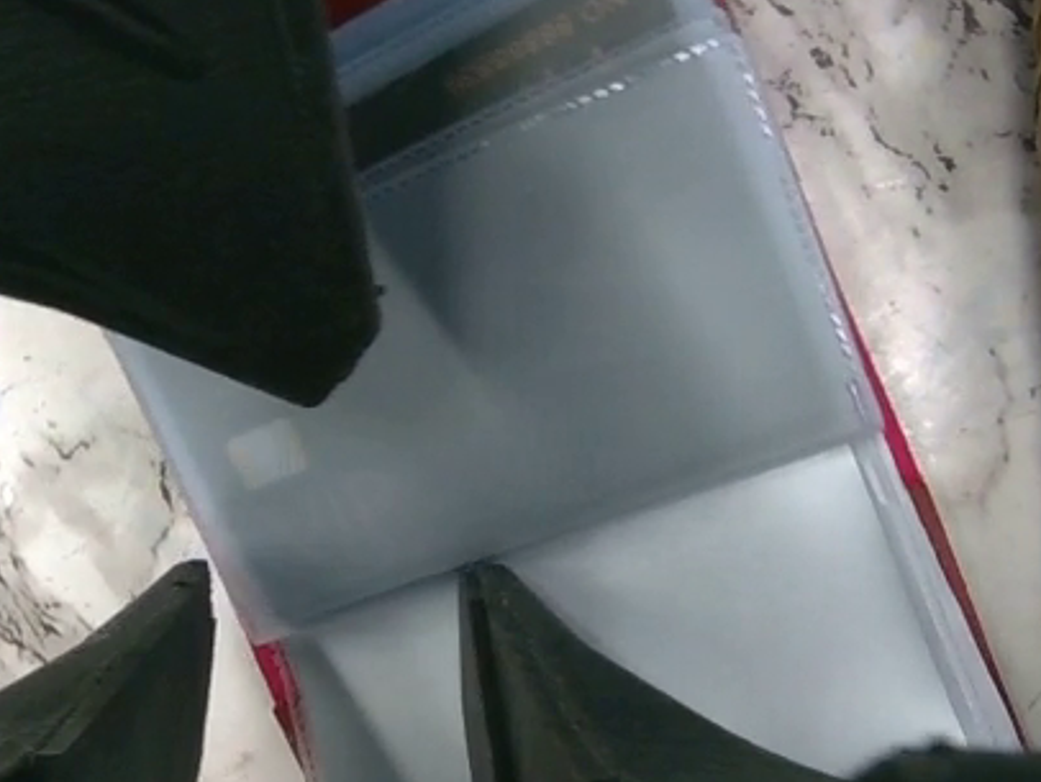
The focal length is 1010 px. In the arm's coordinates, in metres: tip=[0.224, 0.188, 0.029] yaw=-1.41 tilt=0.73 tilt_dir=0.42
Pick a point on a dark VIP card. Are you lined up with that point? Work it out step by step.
Dark VIP card: at (608, 6)
Where the gripper would land if it went straight down: (346, 582)
Offset right in the image ≈ 0.037 m
Offset up in the image ≈ 0.078 m
Image right, in the arm's axes = (cos(yaw), sin(yaw)) = (cos(-1.41), sin(-1.41)) = (0.160, -0.987)
Image up, in the arm's axes = (-sin(yaw), cos(yaw)) = (0.987, 0.160)
Move = offset right · image right + offset up · image up = 0.037 · (0.160, -0.987) + 0.078 · (0.987, 0.160) = (0.083, -0.024) m
New position = tip + move = (0.224, 0.188) + (0.083, -0.024) = (0.307, 0.164) m
Distance to move = √(0.083² + (-0.024)²) = 0.086 m
Lined up (within 0.02 m)? 0.086 ≥ 0.02, so no
